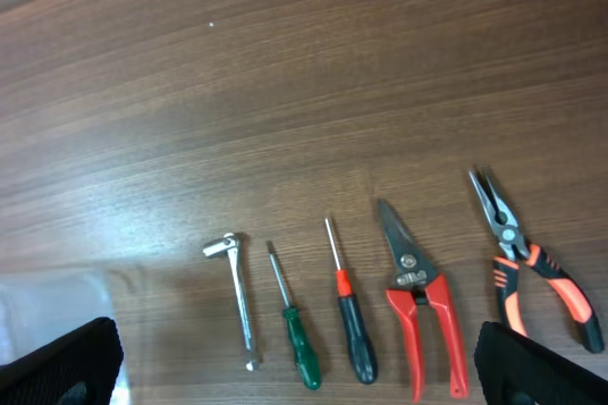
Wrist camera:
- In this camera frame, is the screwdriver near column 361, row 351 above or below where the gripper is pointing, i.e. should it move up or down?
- down
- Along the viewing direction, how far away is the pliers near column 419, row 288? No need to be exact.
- about 31 cm
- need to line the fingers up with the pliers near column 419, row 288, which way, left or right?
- right
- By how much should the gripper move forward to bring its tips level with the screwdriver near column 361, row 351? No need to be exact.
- about 16 cm
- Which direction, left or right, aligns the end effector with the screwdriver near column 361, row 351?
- right
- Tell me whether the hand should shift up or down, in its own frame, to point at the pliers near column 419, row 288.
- down
